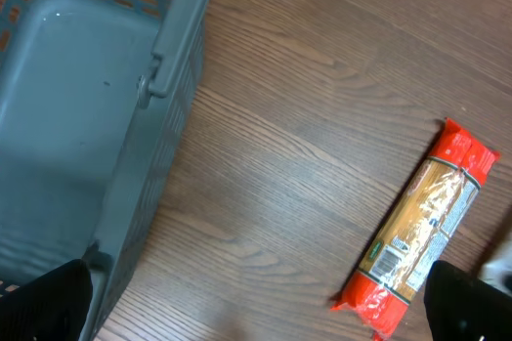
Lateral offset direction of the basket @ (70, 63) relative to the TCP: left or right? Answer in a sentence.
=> Aligning the TCP with the basket @ (70, 63) requires a shift to the left.
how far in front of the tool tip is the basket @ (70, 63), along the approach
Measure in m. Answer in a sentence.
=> Along where the gripper points, the separation between its tips and the basket @ (70, 63) is 0.359 m.
